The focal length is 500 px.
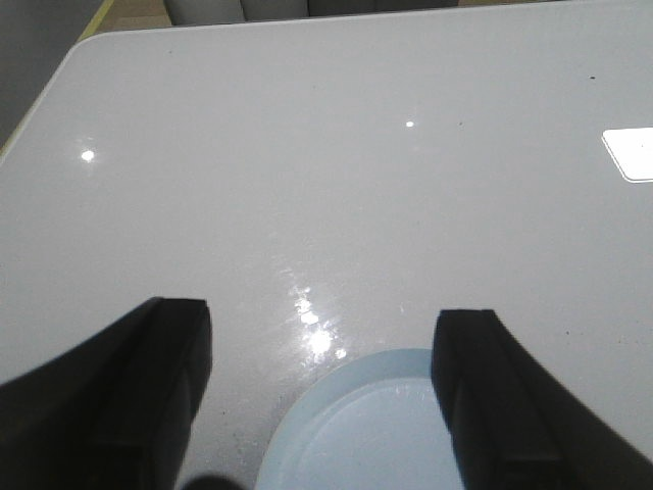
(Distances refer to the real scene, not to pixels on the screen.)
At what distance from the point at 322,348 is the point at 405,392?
2.47 inches

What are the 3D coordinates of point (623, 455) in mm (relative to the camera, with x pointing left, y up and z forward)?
(-41, -32, 70)

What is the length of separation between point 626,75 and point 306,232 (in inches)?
15.58

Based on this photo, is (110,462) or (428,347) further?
(428,347)

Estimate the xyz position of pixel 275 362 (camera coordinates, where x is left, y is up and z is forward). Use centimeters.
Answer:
(3.5, -9.6, 34.3)

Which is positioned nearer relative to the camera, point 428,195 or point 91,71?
point 428,195

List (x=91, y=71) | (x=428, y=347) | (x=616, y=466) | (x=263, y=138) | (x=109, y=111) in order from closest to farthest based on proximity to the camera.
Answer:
(x=616, y=466) → (x=428, y=347) → (x=263, y=138) → (x=109, y=111) → (x=91, y=71)

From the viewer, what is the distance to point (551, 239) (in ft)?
1.306

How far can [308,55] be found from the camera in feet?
2.017

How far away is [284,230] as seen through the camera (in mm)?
425

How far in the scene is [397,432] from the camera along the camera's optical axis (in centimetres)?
30.6

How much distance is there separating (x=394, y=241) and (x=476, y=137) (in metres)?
0.157

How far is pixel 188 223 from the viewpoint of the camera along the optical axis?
43.9cm

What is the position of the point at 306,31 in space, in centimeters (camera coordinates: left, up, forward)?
(2.7, 24.9, 65.6)

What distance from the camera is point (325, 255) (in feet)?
1.323

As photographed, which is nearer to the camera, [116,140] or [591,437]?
[591,437]

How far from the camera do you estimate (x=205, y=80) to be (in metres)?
0.594

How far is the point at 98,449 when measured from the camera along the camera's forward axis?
7.5 centimetres

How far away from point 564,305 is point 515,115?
22.5 cm

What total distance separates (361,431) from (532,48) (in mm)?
485

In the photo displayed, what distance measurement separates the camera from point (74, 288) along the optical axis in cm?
39.9

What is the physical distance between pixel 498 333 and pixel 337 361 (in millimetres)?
252

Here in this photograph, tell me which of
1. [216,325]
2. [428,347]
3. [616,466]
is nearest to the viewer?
[616,466]
